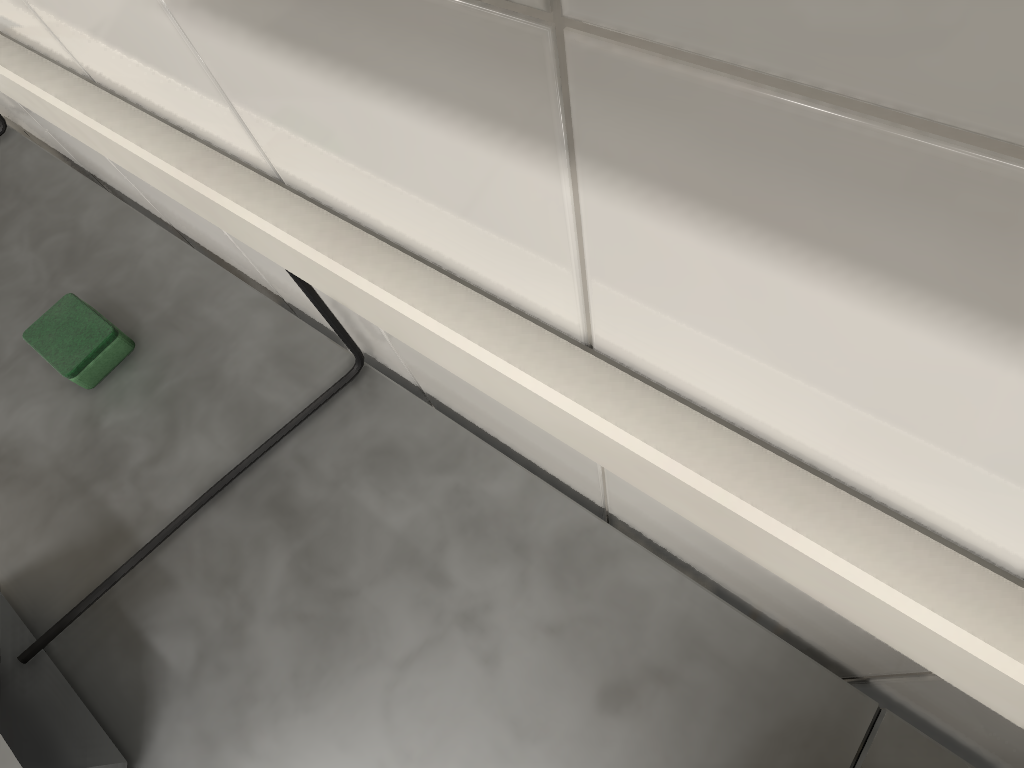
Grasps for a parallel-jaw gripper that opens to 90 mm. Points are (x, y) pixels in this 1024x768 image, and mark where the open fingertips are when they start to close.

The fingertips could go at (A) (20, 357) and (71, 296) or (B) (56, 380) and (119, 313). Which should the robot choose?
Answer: B

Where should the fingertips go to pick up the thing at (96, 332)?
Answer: [[52, 374], [118, 314]]

